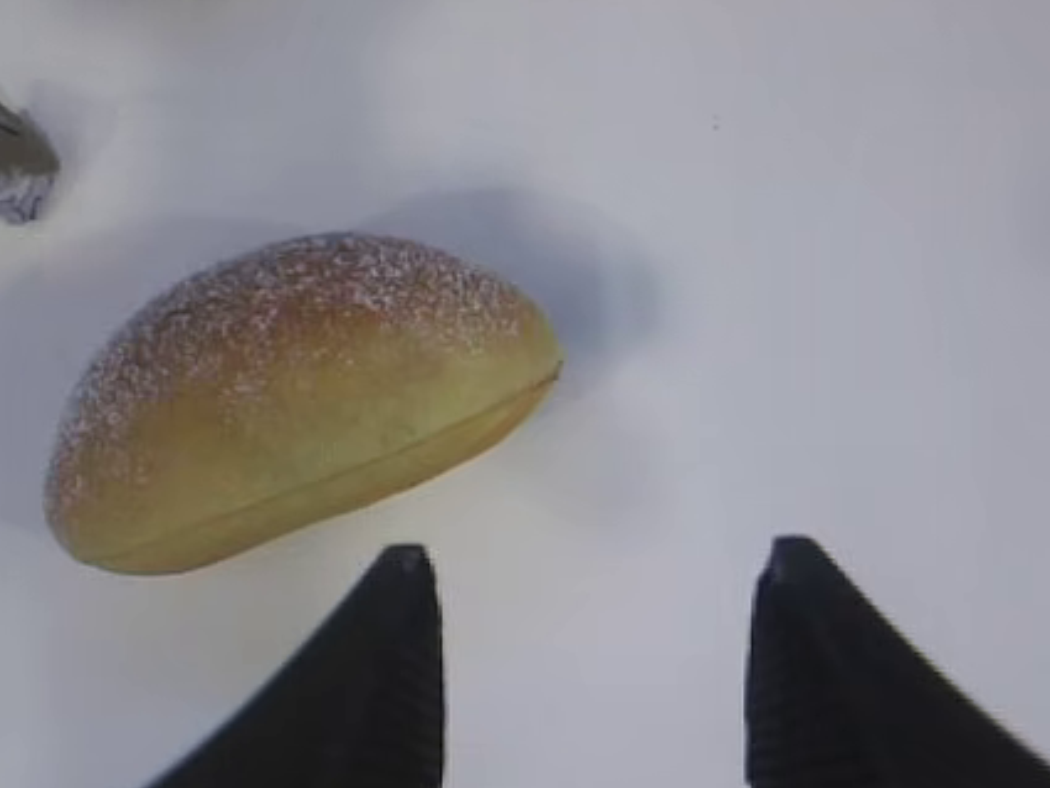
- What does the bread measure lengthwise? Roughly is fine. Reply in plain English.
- My estimate is 11 centimeters.
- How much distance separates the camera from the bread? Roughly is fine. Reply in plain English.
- Its depth is about 25 centimeters.
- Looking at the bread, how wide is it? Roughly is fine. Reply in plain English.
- It measures about 6 centimeters.
